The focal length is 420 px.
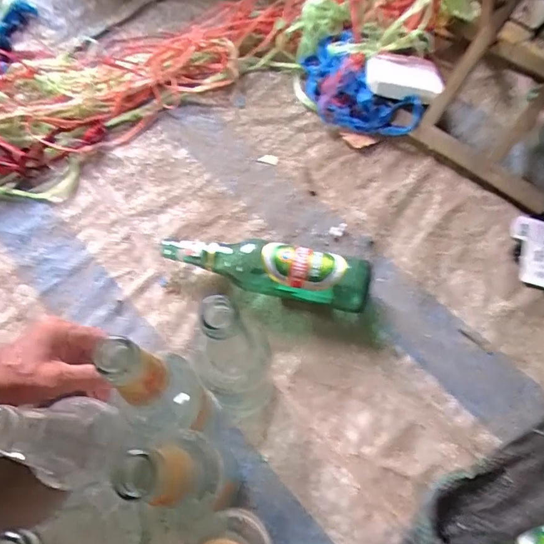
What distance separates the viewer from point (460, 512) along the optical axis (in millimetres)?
450

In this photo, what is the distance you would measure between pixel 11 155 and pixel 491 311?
29.32 inches

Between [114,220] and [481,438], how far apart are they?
55.4 cm

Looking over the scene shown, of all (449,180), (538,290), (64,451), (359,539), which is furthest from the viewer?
(449,180)

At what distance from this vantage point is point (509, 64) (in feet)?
2.453

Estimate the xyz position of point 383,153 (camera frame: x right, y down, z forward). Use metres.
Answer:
(0.177, -0.187, 0.670)

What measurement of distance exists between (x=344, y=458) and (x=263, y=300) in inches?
8.22

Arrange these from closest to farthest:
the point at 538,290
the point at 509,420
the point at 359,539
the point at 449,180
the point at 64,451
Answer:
the point at 64,451, the point at 359,539, the point at 509,420, the point at 538,290, the point at 449,180

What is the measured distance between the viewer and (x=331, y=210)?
2.034 ft

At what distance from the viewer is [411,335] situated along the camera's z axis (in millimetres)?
533

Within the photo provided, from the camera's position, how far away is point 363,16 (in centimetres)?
71.6

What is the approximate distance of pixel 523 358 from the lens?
529mm

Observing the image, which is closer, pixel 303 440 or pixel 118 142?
pixel 303 440

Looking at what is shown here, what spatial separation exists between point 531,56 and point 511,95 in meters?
0.109

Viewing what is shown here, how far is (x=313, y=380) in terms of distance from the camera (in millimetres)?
510

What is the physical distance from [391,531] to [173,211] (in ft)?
1.574

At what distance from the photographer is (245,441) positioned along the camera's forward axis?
481 mm

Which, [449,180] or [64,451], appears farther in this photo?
[449,180]

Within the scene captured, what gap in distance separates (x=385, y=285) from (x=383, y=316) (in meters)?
0.049

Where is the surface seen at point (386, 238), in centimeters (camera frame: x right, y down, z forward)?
(16.3, -4.8, 60.2)

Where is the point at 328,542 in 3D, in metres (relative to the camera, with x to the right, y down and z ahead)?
(0.058, 0.278, 0.438)

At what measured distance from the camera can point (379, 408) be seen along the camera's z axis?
494 mm
